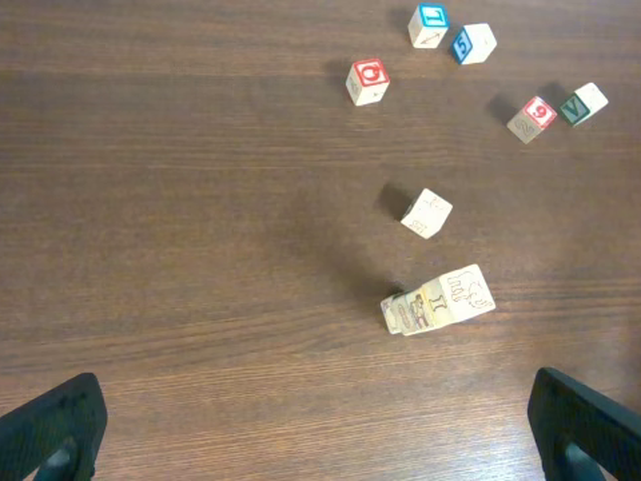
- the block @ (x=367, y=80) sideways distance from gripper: 5 cm to the right
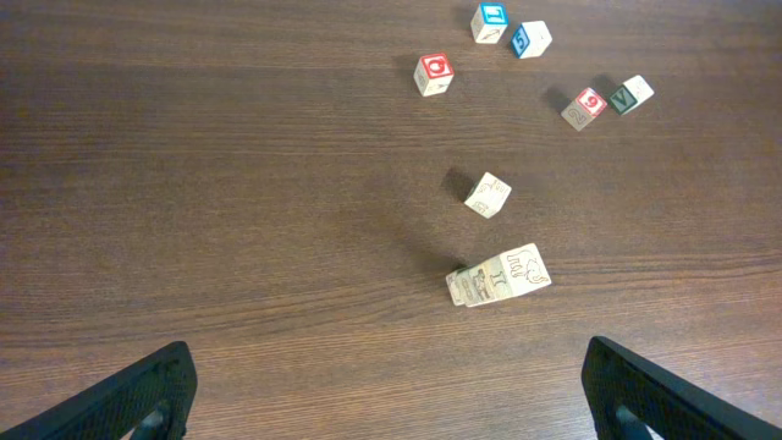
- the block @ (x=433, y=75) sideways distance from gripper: 4 cm to the right
